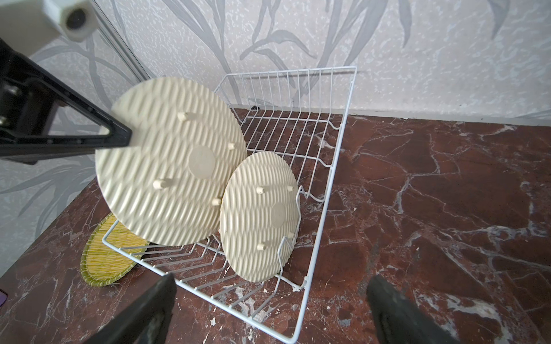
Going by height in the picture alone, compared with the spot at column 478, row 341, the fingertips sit higher.
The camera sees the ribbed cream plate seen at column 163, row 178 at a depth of 0.192 meters.
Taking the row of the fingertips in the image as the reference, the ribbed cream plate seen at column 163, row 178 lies above it.
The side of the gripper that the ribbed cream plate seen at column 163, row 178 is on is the left.
